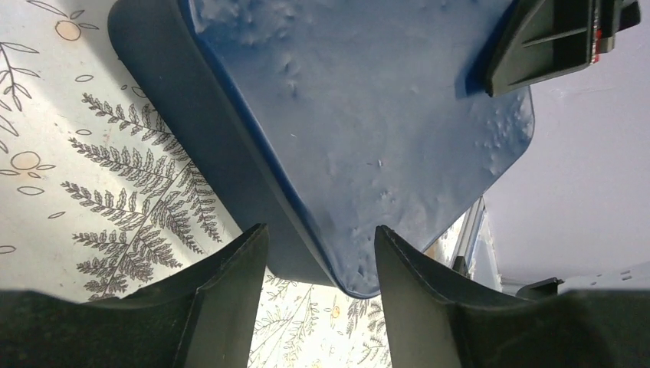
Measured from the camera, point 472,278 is fifty-six centimetres away.
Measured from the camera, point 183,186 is seventeen centimetres away.
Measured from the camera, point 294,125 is fourteen centimetres away.
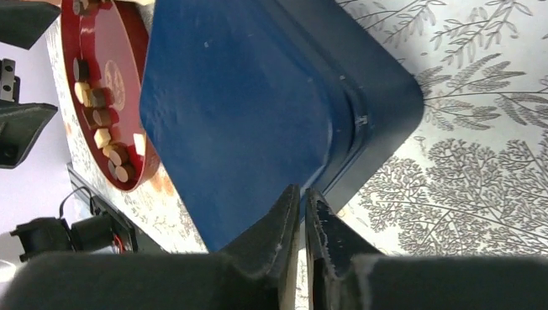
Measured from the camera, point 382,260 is three centimetres away.
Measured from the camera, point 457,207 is nineteen centimetres away.
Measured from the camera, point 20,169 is eighty-seven centimetres away.
